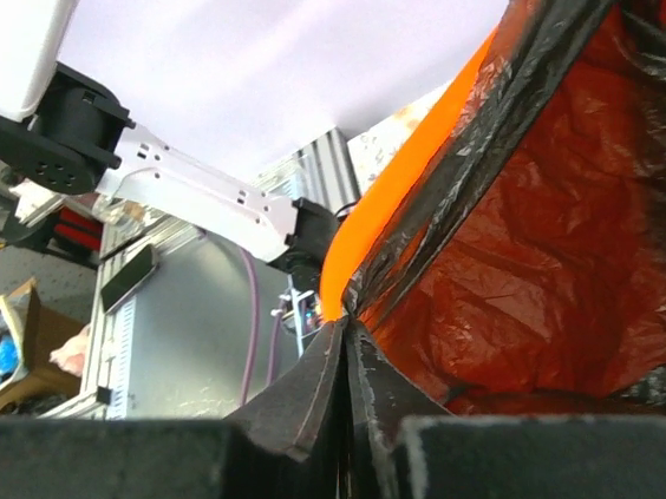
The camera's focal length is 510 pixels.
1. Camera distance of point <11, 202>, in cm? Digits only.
175.1
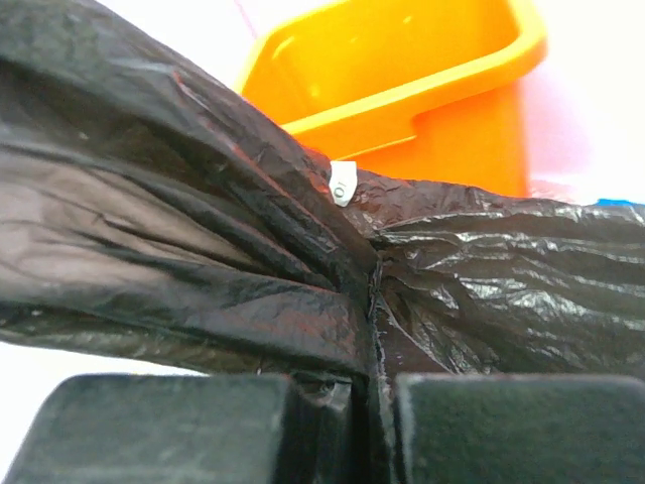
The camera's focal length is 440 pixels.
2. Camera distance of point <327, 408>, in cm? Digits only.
4.4
